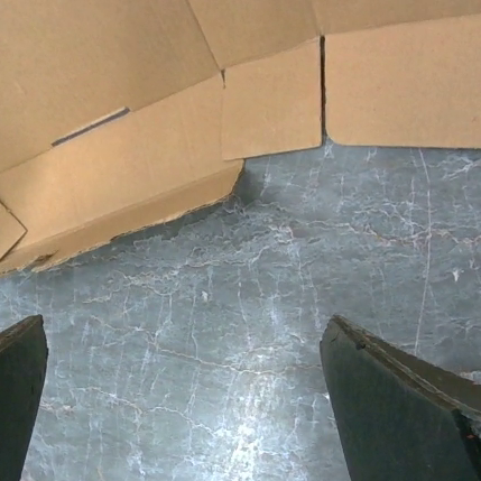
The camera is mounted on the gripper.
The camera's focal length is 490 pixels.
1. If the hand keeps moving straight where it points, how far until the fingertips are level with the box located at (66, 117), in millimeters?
183 mm
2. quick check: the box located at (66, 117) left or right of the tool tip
Left
